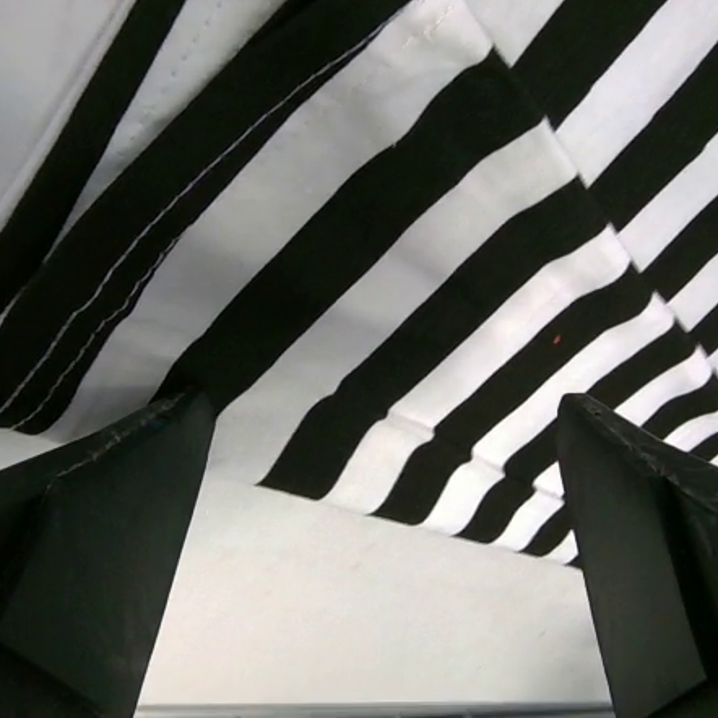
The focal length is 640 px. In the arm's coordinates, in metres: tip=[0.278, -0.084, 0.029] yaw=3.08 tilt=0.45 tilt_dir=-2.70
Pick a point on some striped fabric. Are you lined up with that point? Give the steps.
Striped fabric: pixel (506, 174)
Spot straight below the gripper: (355, 362)
Error right in the picture ≈ 0.037 m
Error up in the picture ≈ 0.045 m
Picture right, in the arm's axes = (cos(yaw), sin(yaw)) = (cos(3.08), sin(3.08)) = (-0.998, 0.062)
Picture up, in the arm's axes = (-sin(yaw), cos(yaw)) = (-0.062, -0.998)
Move = error right · picture right + error up · picture up = 0.037 · (-0.998, 0.062) + 0.045 · (-0.062, -0.998) = (-0.040, -0.043) m
Goal = tip + move = (0.278, -0.084) + (-0.040, -0.043) = (0.238, -0.127) m
Distance to move = √((-0.040)² + (-0.043)²) = 0.059 m
Lined up (within 0.02 m)? 0.059 ≥ 0.02, so no
